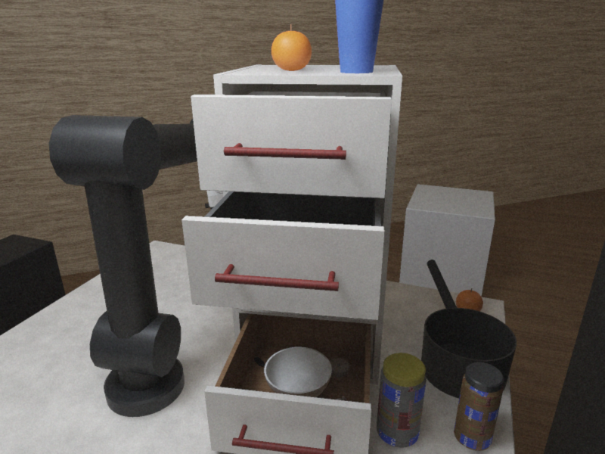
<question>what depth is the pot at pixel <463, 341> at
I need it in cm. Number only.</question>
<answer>96.9</answer>
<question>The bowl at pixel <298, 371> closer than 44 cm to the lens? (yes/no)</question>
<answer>No</answer>
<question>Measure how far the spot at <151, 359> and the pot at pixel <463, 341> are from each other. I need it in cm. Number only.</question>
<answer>64.4</answer>
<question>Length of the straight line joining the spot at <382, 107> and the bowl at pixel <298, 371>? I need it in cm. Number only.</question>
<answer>55.4</answer>
